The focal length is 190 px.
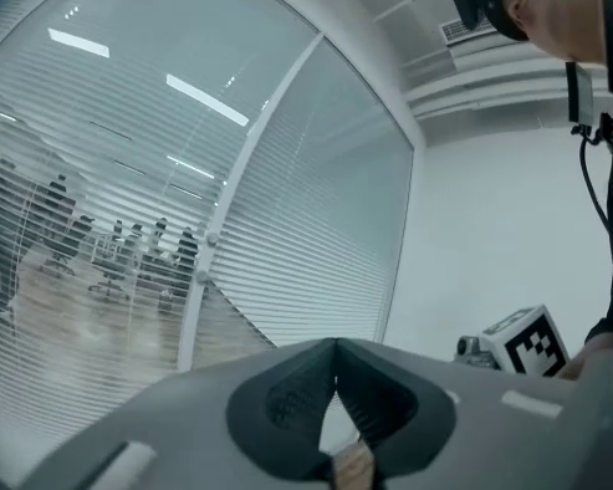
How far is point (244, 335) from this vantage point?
510 mm

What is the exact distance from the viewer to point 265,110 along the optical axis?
52.6 centimetres

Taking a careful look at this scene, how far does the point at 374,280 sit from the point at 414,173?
28.38 inches

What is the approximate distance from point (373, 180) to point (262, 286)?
0.661 meters

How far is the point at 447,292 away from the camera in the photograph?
2.386 feet

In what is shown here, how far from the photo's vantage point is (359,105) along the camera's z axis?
2.456ft

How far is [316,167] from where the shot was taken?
0.642 metres

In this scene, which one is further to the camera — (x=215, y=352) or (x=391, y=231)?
(x=391, y=231)

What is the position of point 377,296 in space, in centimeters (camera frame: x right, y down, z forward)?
(33.4, 24.9, 83.2)

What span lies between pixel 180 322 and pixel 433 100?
5.576 feet

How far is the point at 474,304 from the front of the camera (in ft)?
2.027

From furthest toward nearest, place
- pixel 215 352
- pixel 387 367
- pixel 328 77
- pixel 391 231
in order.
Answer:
pixel 391 231 → pixel 328 77 → pixel 215 352 → pixel 387 367

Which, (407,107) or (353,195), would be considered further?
(407,107)

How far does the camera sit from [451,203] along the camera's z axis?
33.53 inches

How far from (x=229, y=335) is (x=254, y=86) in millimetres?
752

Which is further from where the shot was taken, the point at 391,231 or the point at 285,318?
the point at 391,231

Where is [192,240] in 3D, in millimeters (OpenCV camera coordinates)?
(-295, -12, 459)

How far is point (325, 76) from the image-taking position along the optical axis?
0.637 metres

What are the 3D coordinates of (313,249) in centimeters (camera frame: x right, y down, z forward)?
(2.5, 1.5, 64.2)

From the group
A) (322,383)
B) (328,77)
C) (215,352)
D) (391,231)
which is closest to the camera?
(322,383)

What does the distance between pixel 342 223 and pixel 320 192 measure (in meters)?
0.150

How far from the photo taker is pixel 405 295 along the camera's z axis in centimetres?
87.1

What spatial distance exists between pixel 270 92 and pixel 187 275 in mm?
606
